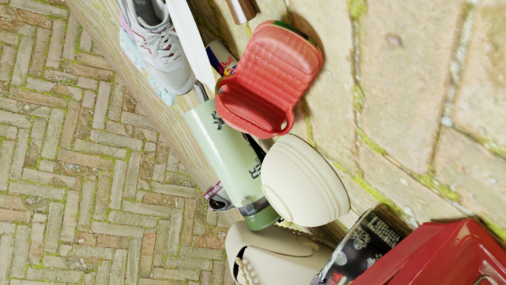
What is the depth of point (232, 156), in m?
0.563
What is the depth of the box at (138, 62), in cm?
79.6
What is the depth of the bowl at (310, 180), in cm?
54.2
